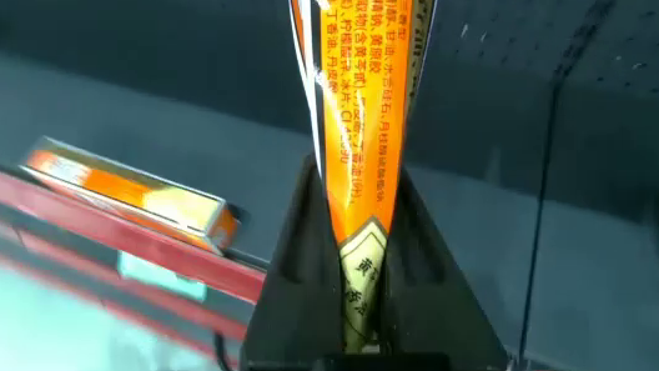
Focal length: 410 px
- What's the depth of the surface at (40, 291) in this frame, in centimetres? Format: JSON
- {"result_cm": 120.1}
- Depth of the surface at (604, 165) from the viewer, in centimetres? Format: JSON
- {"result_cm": 39.0}
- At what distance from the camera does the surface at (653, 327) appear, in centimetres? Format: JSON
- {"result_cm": 31.2}
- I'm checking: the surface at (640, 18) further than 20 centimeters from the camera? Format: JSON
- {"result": true}
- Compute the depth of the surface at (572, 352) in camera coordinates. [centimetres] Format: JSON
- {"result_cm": 30.3}
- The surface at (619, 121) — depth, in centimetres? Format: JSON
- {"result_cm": 41.6}
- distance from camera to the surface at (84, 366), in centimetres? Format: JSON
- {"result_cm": 110.4}
